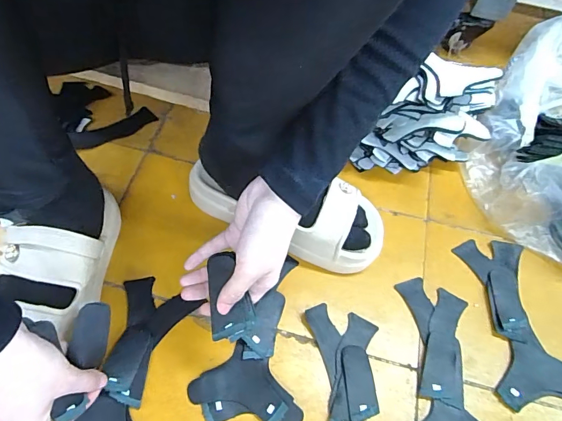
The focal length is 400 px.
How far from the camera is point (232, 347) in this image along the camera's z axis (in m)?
0.424

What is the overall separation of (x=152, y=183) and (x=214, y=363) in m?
0.256

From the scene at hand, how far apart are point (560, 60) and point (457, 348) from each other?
449mm

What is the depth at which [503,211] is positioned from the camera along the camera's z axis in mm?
553

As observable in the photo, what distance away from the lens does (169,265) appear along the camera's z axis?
46.5 centimetres

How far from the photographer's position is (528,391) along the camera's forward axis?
1.426 ft

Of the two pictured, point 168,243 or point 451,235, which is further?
point 451,235

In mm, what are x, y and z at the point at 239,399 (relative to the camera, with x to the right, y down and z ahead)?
(-42, 195, 398)

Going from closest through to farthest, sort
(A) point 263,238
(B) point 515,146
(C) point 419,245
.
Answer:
1. (A) point 263,238
2. (C) point 419,245
3. (B) point 515,146

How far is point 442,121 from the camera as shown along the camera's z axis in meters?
0.540

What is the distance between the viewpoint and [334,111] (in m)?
0.313

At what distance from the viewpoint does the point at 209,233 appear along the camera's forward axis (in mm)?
495

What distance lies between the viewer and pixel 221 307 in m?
0.353

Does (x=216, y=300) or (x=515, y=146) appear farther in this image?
(x=515, y=146)

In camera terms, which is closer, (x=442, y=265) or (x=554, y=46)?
(x=442, y=265)

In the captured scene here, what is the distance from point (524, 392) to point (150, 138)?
0.552 meters

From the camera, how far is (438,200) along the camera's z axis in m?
0.565

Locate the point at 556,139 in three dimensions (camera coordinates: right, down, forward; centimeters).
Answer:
(36.9, -9.4, 58.3)

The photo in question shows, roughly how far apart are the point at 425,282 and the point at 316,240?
15.3 centimetres

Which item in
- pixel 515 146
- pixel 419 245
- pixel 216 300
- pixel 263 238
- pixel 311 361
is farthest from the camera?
pixel 515 146

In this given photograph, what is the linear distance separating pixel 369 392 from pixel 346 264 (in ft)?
0.460

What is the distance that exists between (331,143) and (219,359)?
10.06 inches

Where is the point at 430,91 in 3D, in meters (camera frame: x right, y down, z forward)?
(0.177, -0.141, 0.507)
